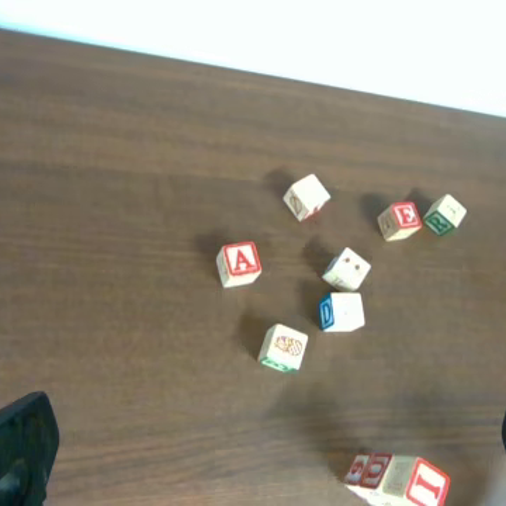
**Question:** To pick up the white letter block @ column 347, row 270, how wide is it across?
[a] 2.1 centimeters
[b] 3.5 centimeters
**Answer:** b

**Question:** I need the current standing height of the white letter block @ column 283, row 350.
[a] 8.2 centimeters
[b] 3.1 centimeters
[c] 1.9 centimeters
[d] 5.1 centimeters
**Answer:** b

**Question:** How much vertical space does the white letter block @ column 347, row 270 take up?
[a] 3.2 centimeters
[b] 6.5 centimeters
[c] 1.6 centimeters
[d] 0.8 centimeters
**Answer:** a

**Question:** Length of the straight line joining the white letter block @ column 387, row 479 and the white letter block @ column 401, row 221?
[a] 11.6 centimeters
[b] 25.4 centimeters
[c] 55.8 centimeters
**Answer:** b

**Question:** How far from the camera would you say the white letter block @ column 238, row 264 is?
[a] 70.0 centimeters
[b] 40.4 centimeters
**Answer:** b

